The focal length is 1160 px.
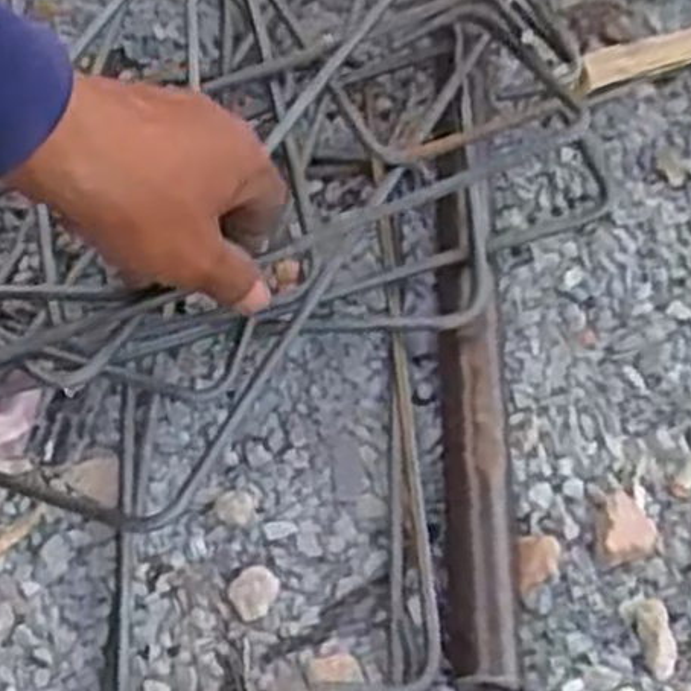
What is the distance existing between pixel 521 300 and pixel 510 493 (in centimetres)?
10.7

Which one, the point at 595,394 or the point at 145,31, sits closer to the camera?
the point at 595,394

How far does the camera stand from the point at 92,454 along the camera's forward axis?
53.0 centimetres

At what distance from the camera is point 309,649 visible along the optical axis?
0.50 m

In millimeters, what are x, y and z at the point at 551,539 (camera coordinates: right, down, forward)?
(91, 86, 517)

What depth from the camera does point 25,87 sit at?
13.88 inches

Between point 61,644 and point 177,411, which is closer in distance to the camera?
point 61,644

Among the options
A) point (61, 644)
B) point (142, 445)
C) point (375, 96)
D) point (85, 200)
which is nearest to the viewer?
point (85, 200)

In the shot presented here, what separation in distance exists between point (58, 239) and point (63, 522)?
14.8cm

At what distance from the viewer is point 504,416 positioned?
54.9 centimetres

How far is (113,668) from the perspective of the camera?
19.03 inches

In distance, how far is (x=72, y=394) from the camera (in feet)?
1.76

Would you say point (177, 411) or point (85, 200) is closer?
point (85, 200)

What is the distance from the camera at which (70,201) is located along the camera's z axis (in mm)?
400

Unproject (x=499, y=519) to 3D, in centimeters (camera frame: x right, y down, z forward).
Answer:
(6.7, 7.6, 50.8)

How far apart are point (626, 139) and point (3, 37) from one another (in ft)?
1.30

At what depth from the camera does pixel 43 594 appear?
49.8 cm

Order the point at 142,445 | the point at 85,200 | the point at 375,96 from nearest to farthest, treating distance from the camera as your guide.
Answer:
the point at 85,200 → the point at 142,445 → the point at 375,96

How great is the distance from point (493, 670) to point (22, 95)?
0.958 ft

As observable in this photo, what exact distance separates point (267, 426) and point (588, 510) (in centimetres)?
15.3

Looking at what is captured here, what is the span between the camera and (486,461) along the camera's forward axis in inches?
20.60

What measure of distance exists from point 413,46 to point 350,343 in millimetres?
169

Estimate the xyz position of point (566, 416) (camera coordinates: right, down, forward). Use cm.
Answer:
(10.5, 3.4, 56.2)
